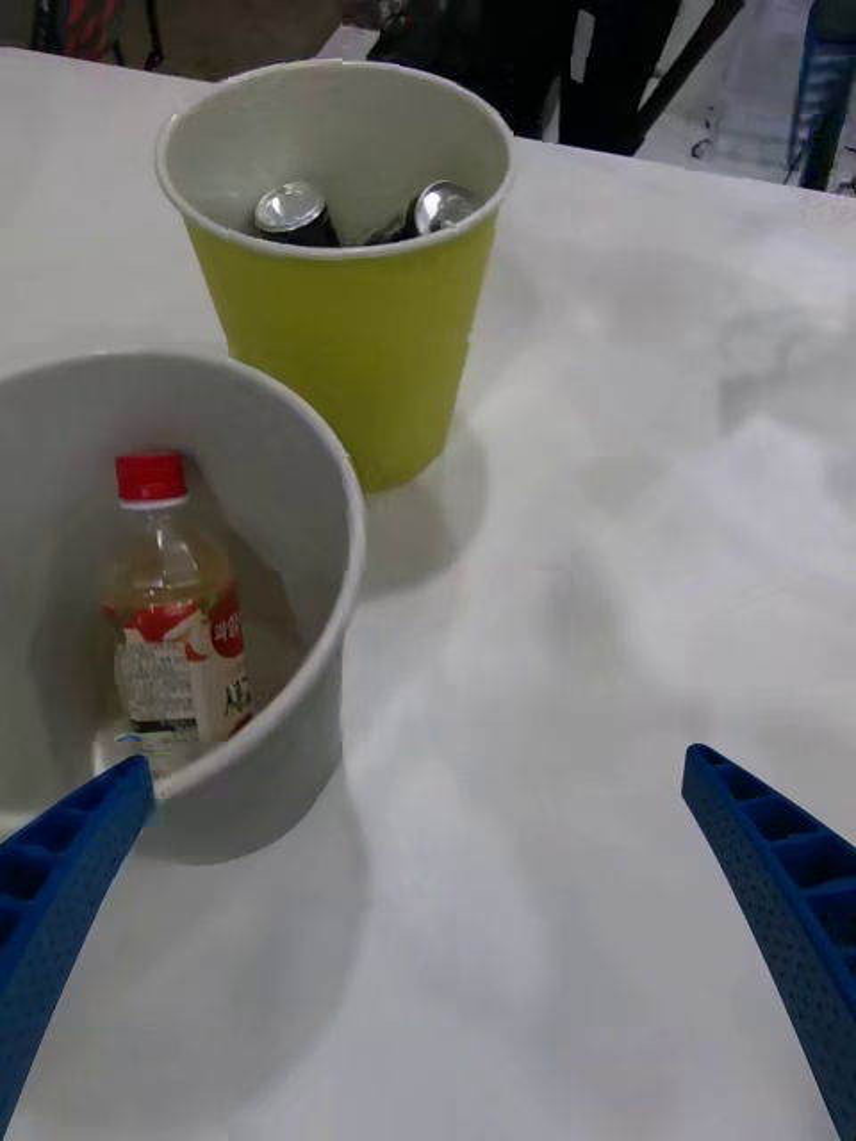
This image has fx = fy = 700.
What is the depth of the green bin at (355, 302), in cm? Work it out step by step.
Actual span ≈ 17.4 cm
Edge pixels: (185, 229), (476, 302)
Apparent span = √((476 - 185)² + (302 - 229)²) = 300 px
Depth = focal length × actual span / apparent span = 700 × 17.4 / 300 = 40.6 cm
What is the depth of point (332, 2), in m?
2.790
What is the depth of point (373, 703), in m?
0.466
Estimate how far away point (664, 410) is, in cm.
61.4
